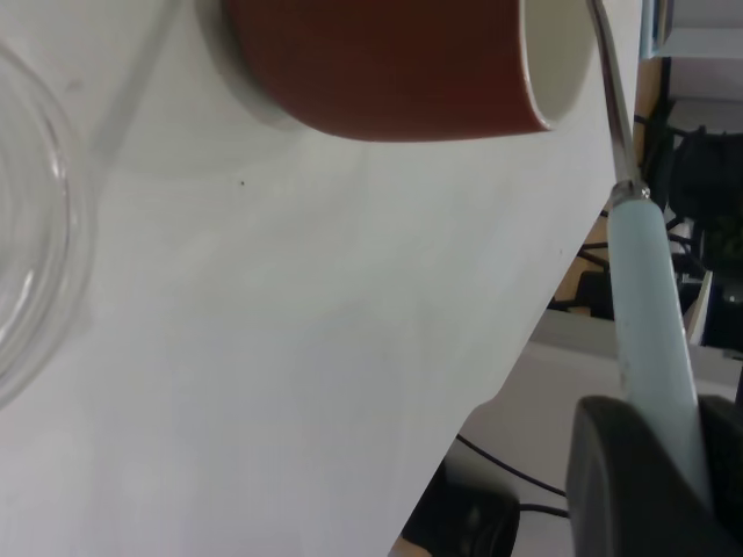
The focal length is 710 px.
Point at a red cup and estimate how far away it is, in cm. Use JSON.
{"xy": [373, 70], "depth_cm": 18.3}
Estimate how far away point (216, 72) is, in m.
0.205
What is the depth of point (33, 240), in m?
0.164
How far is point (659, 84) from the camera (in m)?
4.566
